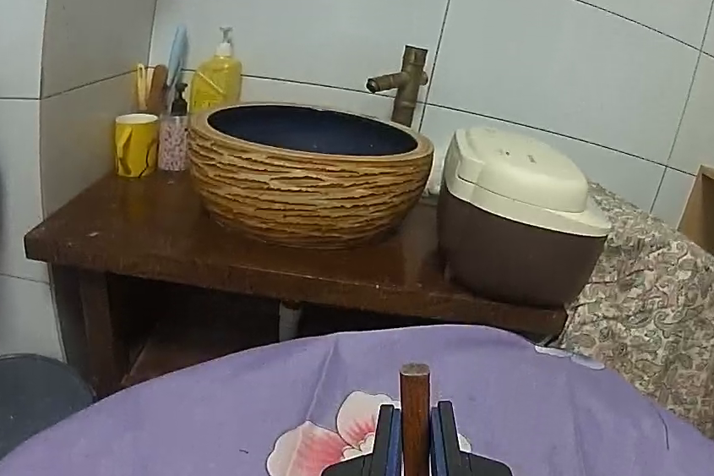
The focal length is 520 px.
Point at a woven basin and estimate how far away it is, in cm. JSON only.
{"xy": [299, 176], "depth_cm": 61.6}
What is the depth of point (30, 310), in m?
0.695
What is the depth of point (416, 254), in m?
0.765
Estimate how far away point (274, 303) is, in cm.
104.6
